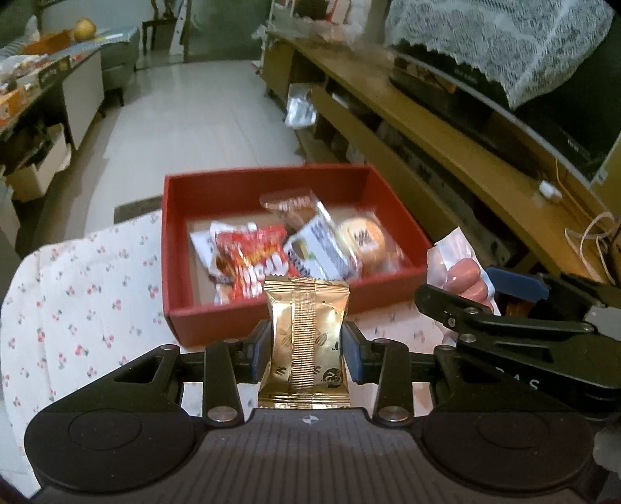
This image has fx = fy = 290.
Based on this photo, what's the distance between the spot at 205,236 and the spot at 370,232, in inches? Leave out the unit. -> 7.5
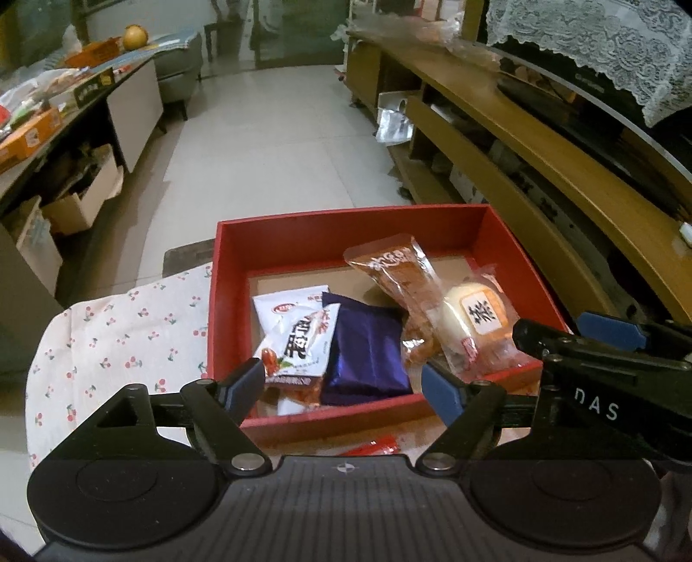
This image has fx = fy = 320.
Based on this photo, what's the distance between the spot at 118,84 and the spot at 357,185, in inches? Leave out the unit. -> 32.7
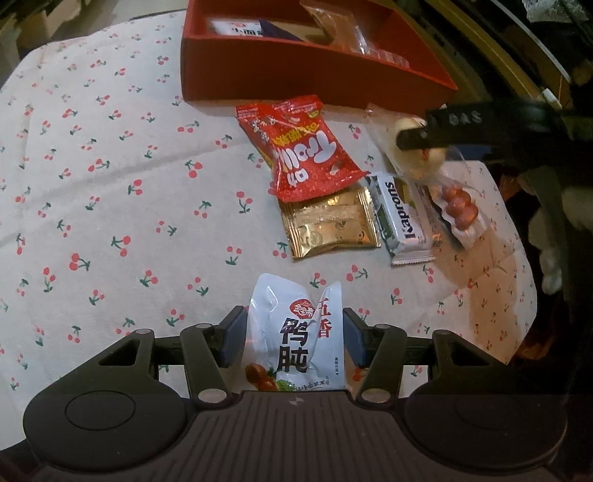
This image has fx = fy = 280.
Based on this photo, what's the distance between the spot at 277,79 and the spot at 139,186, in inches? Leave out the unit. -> 5.7
